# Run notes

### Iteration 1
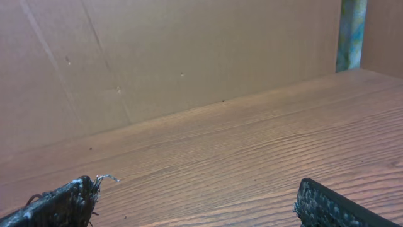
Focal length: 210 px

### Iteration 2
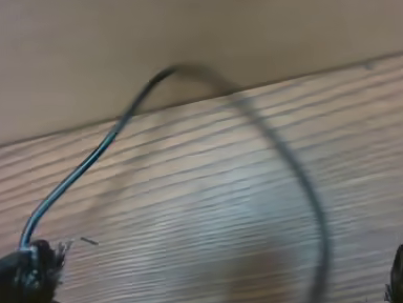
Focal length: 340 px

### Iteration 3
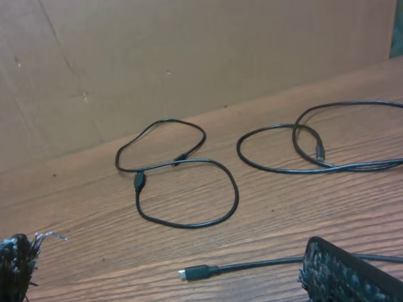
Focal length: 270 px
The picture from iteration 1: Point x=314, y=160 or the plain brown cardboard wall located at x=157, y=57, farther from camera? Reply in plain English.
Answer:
That's the plain brown cardboard wall located at x=157, y=57.
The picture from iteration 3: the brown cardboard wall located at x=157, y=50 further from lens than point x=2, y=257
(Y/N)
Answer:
Y
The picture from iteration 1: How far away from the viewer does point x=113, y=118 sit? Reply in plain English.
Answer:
It's roughly 25.0 inches from the lens.
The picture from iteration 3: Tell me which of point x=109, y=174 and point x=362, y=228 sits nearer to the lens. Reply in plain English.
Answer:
Pretty sure it's point x=362, y=228.
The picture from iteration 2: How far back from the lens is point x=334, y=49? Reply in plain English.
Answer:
Around 8.8 inches.
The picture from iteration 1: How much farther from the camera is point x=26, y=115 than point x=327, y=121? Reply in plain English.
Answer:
Estimated 7.2 inches.
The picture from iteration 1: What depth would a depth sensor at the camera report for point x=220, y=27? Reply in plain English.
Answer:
The camera is 22.0 inches from point x=220, y=27.
